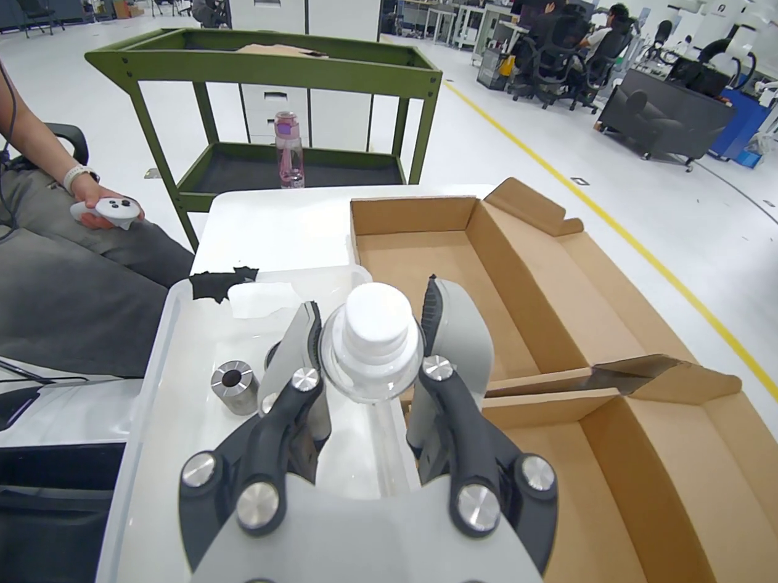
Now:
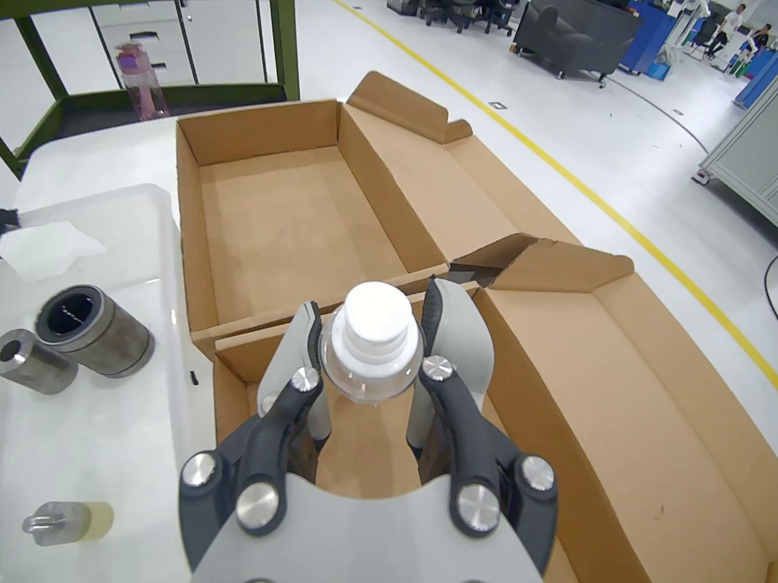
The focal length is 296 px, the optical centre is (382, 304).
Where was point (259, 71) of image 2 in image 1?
[364, 137]
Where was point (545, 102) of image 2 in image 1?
[628, 181]
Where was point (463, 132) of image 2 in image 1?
[575, 228]
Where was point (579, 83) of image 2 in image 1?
[665, 165]
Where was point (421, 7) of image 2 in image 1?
[509, 82]
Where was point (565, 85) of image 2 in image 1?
[649, 166]
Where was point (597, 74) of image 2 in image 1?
[684, 158]
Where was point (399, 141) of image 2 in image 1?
[527, 237]
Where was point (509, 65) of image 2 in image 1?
[592, 142]
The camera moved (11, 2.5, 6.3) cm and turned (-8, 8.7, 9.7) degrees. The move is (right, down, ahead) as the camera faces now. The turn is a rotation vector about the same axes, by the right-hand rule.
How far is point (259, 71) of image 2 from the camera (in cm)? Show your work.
Same point in image 1: (364, 137)
Lens distortion: too large to triangulate
Depth by eye: about 160.2 cm
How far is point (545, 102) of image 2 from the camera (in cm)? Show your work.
Same point in image 1: (628, 181)
Lens distortion: too large to triangulate
Depth by eye: about 227.7 cm
